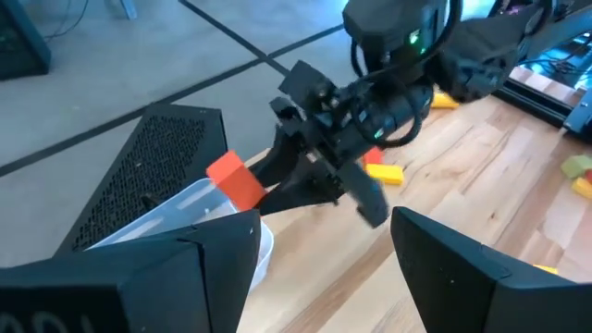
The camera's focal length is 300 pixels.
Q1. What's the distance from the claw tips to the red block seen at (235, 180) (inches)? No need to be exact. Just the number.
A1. 7

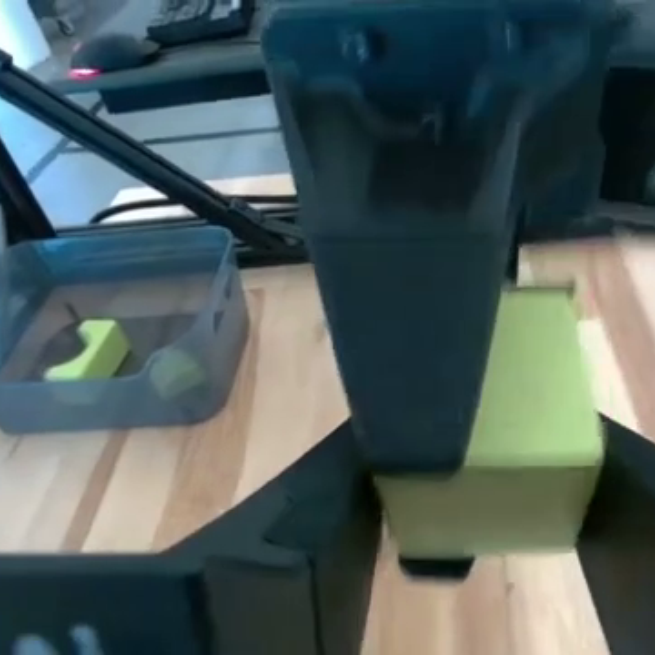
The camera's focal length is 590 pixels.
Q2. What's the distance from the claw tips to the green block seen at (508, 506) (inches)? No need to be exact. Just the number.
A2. 1

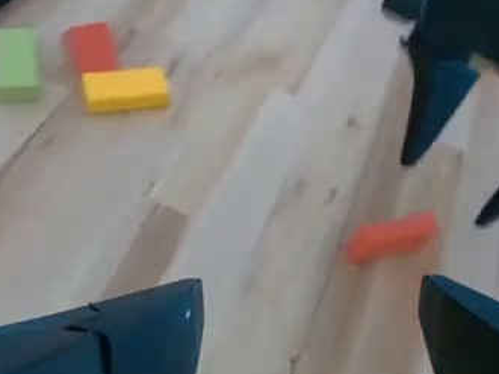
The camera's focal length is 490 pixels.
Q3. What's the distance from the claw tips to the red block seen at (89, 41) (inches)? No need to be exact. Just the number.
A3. 13

